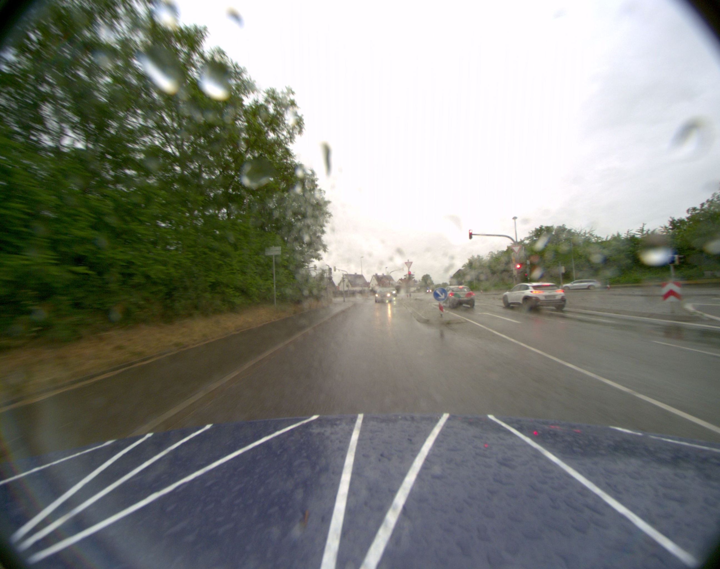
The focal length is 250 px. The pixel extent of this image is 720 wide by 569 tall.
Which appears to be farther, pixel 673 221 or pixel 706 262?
pixel 673 221

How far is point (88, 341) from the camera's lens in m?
5.08

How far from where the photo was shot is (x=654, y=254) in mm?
36682

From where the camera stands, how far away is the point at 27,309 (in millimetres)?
4122

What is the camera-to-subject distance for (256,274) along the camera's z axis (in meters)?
12.2

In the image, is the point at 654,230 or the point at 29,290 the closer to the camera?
the point at 29,290

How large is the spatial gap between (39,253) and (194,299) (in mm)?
3613

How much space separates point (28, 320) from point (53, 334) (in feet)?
1.24

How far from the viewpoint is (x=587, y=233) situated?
51577 millimetres

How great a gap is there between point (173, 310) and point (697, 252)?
2087 inches

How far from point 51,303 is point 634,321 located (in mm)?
17730

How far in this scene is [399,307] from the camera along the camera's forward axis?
2017 cm

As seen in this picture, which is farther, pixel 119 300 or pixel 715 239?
pixel 715 239

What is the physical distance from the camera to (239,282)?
31.1 ft

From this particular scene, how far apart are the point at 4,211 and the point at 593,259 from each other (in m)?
58.4

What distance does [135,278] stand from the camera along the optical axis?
5846 millimetres

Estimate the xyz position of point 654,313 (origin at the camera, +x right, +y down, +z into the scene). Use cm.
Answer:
(1260, 112, 1087)

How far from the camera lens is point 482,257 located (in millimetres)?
68385

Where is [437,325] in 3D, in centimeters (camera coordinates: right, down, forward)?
(296, 149, 982)

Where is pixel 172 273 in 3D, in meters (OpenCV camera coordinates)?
(-5.26, -0.39, 7.03)

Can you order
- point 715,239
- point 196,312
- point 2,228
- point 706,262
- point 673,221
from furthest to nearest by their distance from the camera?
point 673,221
point 706,262
point 715,239
point 196,312
point 2,228

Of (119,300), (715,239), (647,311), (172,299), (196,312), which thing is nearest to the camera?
(119,300)

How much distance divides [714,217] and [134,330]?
51.4 metres
